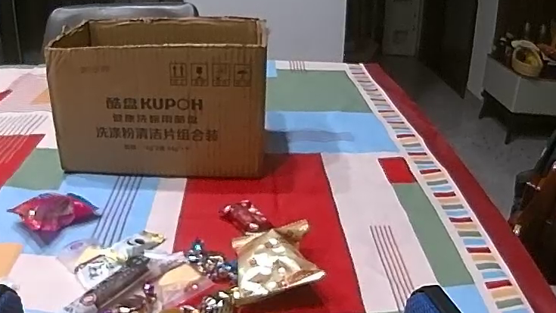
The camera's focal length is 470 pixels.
Suppose the image is cut in two down the middle and only the right piece is saved. Is the open cardboard box seen at column 159, row 99 in the saved piece?
(A) yes
(B) no
B

After swapping the gold packet seen at column 274, row 259 with the red packet seen at column 52, row 212, is the red packet seen at column 52, row 212 on the left or right side of the gold packet seen at column 274, row 259, as seen by the camera?
(A) left
(B) right
B

Would shoving the open cardboard box seen at column 159, row 99 leftward bring it closer to the middle of the picture?
(A) yes
(B) no
B

If you stuck a marker halfway between the red packet seen at column 52, row 212 and the gold packet seen at column 274, row 259, which side of the marker would the gold packet seen at column 274, row 259 be on, right or left?
(A) left
(B) right
B

